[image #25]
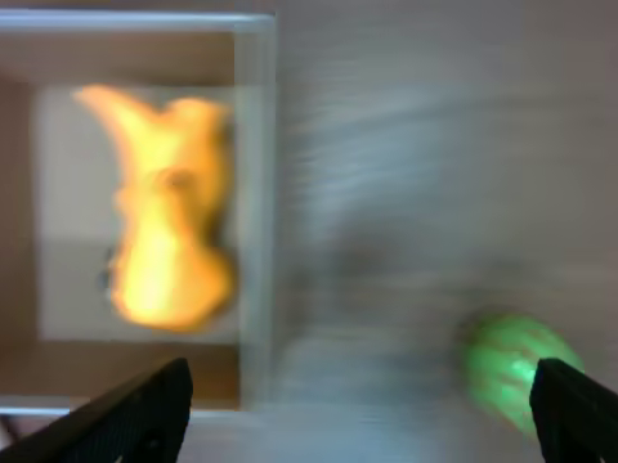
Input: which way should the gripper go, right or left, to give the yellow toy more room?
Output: right
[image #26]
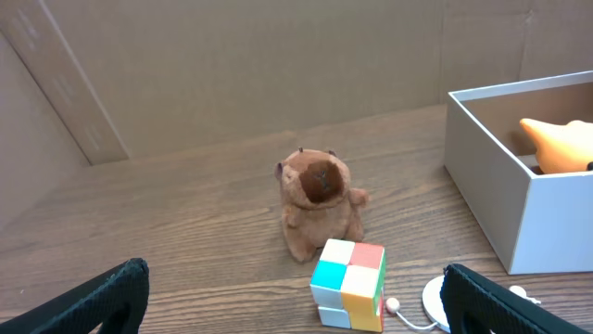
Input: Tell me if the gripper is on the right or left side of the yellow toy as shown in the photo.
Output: left
